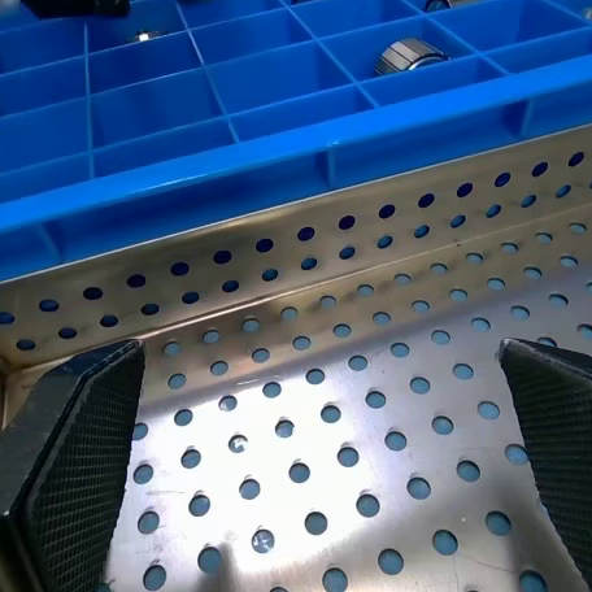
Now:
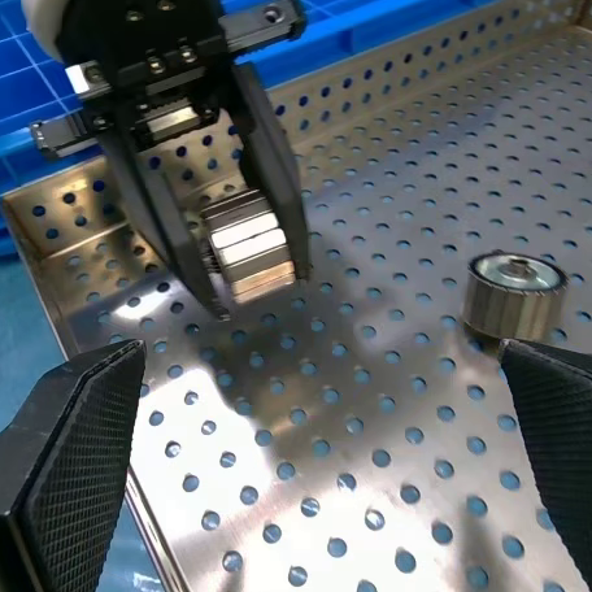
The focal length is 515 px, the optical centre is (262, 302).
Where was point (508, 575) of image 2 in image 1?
out of view
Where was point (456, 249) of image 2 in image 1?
out of view
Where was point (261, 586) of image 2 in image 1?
out of view
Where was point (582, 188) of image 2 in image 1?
out of view
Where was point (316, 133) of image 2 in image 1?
[439, 242]
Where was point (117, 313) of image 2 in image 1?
hidden
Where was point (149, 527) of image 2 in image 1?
out of view
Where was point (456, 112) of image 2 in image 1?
out of view
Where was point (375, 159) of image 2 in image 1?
[527, 307]
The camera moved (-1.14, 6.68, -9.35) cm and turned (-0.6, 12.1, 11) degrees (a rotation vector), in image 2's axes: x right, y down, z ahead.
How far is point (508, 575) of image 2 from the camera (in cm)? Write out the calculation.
Same point in image 1: out of view, so can't triangulate
Depth by eye ≈ 15.3 cm
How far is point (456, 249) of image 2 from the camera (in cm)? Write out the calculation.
Same point in image 1: out of view, so can't triangulate
Depth by eye ≈ 24.0 cm
